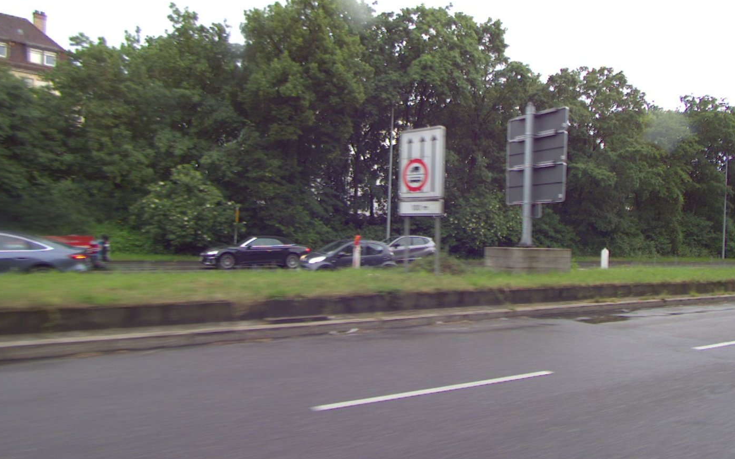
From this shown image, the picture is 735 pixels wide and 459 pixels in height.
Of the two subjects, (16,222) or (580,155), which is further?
(580,155)

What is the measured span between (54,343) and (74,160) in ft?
84.2

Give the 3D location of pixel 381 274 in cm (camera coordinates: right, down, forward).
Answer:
(34, 98, 1178)

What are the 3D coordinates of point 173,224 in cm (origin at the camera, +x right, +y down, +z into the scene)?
(-977, -22, 2704)

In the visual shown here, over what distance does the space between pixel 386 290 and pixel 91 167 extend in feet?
83.8

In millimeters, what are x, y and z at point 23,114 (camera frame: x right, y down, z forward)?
(-16445, -5275, 26041)

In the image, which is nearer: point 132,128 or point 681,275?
point 681,275

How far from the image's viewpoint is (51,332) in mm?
7301

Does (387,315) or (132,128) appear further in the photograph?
(132,128)

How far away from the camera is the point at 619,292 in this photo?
1287 centimetres

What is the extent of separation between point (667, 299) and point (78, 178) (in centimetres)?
2929

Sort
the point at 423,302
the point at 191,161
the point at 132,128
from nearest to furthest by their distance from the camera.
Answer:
1. the point at 423,302
2. the point at 191,161
3. the point at 132,128

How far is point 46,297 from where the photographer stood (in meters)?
7.82

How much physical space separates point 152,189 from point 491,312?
73.1ft

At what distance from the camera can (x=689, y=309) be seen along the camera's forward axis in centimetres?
1139

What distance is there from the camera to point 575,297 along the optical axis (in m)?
12.1

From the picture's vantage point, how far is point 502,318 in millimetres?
10120

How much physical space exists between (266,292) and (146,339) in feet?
6.93

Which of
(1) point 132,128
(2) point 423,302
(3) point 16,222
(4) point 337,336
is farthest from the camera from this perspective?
(1) point 132,128

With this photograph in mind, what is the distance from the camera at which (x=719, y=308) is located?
11545 millimetres

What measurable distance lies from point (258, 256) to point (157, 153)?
443 inches

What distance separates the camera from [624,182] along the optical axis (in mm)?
37794

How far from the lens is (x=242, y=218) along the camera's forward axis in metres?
30.5
